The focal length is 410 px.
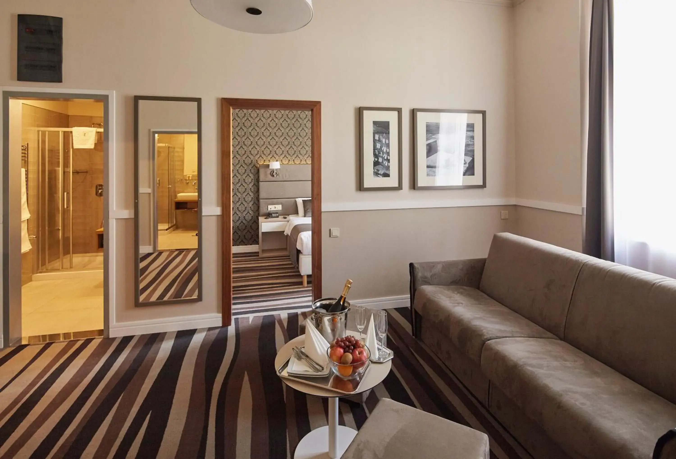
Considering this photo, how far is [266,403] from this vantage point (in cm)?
254

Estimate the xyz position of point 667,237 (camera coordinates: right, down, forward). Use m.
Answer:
(2.32, 0.06, 2.87)

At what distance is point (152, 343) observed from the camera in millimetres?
3494

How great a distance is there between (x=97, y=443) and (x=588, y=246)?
3.68 metres

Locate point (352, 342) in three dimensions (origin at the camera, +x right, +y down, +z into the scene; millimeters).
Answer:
(71, 536, 1932)

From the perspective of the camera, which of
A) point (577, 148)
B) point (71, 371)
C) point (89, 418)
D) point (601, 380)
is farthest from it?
point (577, 148)

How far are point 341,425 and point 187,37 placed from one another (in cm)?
340

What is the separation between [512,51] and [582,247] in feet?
7.68

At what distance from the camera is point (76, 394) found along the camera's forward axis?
266cm

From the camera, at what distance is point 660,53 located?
283cm

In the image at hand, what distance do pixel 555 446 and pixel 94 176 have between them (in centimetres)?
662

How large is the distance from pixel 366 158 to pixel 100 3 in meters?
2.69

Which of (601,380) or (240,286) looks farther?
(240,286)

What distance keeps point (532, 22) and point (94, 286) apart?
19.5ft

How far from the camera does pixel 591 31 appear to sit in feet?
10.7

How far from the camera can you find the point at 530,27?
4.19 metres

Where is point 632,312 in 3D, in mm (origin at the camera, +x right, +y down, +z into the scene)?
(1494, 421, 2061)

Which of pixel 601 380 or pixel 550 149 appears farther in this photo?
pixel 550 149

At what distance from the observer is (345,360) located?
1843mm

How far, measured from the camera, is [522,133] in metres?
4.41

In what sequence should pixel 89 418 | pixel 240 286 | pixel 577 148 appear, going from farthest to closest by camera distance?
1. pixel 240 286
2. pixel 577 148
3. pixel 89 418

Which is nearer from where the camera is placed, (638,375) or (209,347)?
(638,375)

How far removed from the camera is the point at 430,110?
13.9 feet
